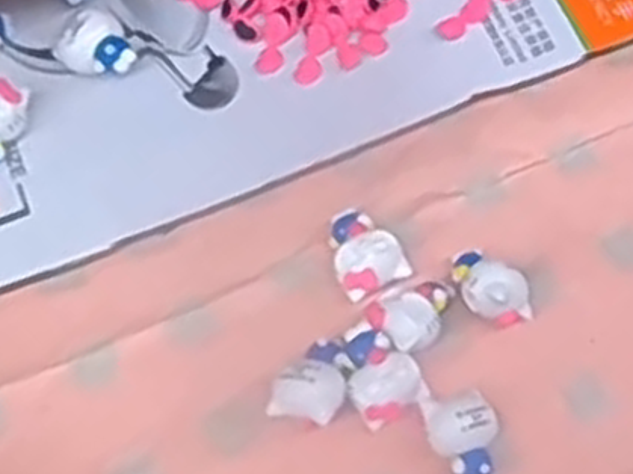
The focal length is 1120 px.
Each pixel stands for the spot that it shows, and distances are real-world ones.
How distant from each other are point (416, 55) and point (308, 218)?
0.078 metres

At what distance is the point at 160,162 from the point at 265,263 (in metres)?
0.056

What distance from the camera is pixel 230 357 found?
0.417m

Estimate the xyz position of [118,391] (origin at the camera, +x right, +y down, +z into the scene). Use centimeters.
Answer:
(-7.0, 5.6, 41.8)

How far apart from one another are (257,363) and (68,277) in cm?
7.9

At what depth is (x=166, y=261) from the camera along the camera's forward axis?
17.13 inches

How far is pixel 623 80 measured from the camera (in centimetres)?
44.3

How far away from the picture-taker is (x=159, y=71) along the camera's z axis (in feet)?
1.491

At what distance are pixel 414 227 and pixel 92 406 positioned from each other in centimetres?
13.4

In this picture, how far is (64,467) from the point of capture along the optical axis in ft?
1.346

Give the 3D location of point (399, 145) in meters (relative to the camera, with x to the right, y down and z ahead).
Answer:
(0.033, -0.036, 0.446)

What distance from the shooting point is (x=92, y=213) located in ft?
1.432

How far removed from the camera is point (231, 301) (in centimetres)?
42.3

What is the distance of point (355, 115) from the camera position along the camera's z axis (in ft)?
1.443

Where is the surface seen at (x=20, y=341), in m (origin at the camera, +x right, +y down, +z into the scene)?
(-0.106, 0.038, 0.426)

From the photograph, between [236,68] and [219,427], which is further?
[236,68]

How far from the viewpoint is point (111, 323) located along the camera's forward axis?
0.426 metres

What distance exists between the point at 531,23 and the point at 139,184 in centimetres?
16.6
